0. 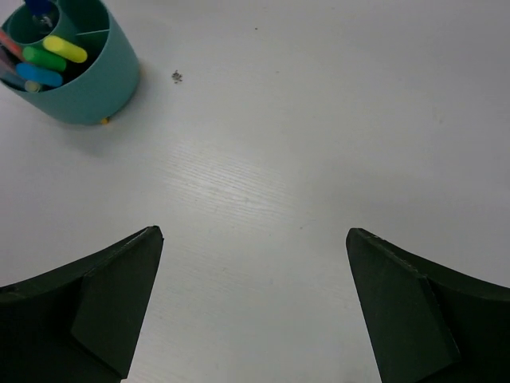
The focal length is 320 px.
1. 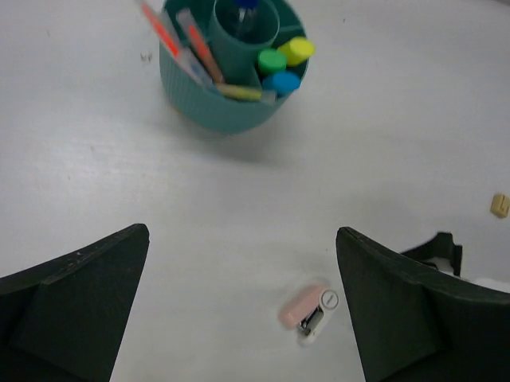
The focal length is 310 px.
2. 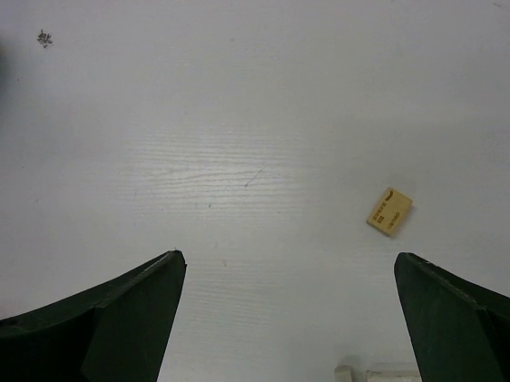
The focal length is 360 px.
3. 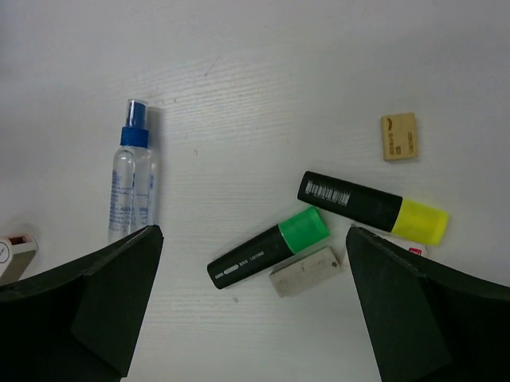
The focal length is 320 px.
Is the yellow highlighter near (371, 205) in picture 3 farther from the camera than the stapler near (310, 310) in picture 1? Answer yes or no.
No.
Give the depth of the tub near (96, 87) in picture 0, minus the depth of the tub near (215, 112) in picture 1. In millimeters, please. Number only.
66
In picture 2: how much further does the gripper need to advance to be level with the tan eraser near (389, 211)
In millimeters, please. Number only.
97
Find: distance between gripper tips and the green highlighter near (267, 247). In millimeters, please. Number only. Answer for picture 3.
98
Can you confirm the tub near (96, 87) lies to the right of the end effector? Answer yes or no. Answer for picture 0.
No.
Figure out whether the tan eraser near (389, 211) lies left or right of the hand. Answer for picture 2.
right
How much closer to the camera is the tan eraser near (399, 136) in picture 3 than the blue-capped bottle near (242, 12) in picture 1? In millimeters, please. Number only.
65
